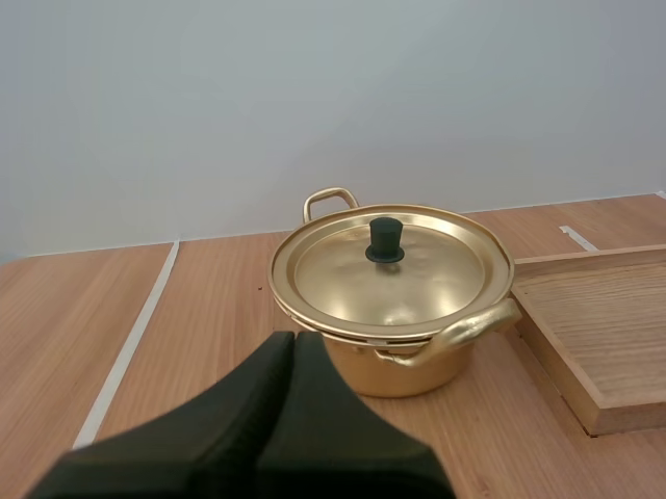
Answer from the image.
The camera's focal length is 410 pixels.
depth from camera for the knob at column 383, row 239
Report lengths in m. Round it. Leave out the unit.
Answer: 0.27
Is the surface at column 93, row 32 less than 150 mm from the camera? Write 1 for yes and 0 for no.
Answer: 0
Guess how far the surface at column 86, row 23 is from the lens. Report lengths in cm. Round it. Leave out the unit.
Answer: 37
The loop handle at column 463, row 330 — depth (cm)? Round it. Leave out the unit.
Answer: 20
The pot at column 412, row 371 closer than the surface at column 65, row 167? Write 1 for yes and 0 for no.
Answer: 1
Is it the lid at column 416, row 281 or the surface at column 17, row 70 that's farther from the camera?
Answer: surface at column 17, row 70
